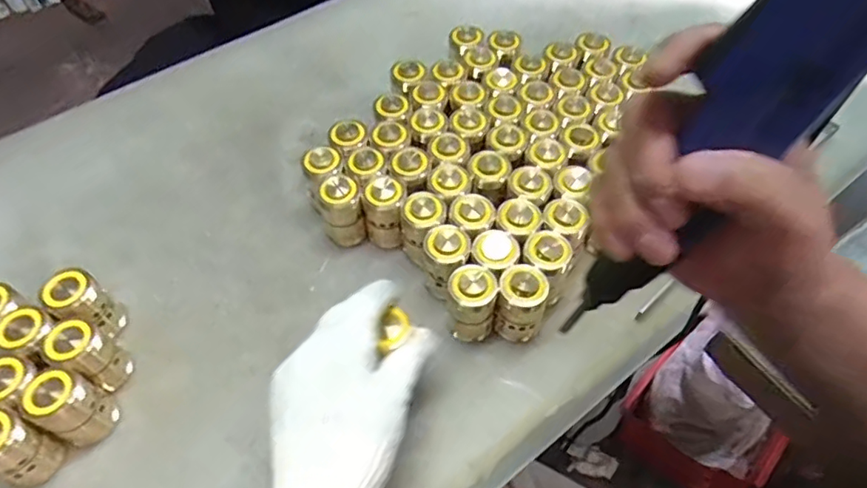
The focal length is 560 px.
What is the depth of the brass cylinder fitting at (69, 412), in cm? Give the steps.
Edge pixels: (27, 384), (113, 430)
Actual span ≈ 7.0 cm
Span in the image = sqrt((113 - 27)^2 + (430 - 384)^2) = 98 px
Distance from the camera = focal length * actual span / span in the image = 560 * 7.0 / 98 = 40.0 cm
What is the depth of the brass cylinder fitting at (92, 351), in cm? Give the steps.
Edge pixels: (47, 334), (132, 372)
Actual span ≈ 7.1 cm
Span in the image = sqrt((132 - 47)^2 + (372 - 334)^2) = 93 px
Distance from the camera = focal length * actual span / span in the image = 560 * 7.1 / 93 = 42.8 cm
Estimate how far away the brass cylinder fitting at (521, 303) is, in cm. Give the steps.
Edge pixels: (526, 263), (517, 342)
Actual span ≈ 6.4 cm
Span in the image = sqrt((526 - 517)^2 + (342 - 263)^2) = 80 px
Distance from the camera = focal length * actual span / span in the image = 560 * 6.4 / 80 = 44.8 cm
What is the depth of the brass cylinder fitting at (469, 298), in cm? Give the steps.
Edge pixels: (471, 263), (471, 342)
Actual span ≈ 6.3 cm
Span in the image = 342 - 263 = 79 px
Distance from the camera = focal length * actual span / span in the image = 560 * 6.3 / 79 = 44.7 cm
